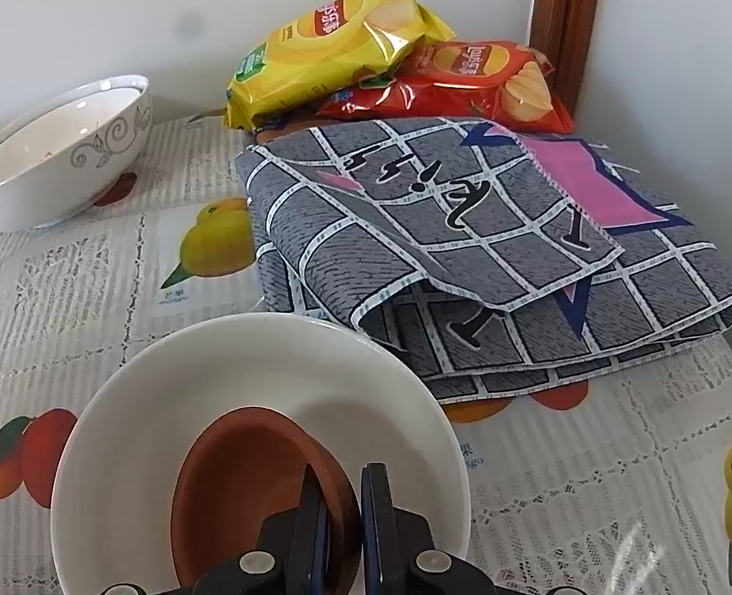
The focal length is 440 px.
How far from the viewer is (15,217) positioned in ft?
0.802

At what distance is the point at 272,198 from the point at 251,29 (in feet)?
1.010

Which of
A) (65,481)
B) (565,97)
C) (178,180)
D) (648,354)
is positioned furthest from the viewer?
(565,97)

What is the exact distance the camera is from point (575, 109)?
0.476m

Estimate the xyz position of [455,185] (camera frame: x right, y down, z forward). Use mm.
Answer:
(51, -64, 241)

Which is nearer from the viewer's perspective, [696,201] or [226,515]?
[226,515]

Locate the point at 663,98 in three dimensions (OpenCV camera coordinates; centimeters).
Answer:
(29.9, -21.4, 33.8)

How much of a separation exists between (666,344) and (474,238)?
121 mm

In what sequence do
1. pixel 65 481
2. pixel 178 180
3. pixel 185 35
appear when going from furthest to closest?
pixel 185 35
pixel 178 180
pixel 65 481

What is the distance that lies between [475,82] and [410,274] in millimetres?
237

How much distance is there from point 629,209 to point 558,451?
15.9 cm

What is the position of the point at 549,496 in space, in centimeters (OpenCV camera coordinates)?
(7.7, 7.9, 15.7)

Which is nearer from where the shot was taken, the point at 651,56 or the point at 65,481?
the point at 65,481

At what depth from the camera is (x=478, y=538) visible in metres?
0.146

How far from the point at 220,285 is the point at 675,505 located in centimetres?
26.1

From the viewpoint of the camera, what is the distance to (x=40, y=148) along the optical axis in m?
0.332

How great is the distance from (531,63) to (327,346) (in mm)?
292

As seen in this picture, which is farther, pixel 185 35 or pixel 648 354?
pixel 185 35

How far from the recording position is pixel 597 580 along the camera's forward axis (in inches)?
5.16

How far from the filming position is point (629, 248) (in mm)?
217

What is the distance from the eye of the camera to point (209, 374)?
14.0cm

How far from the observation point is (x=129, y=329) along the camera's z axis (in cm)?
21.2

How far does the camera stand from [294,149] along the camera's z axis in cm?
24.5
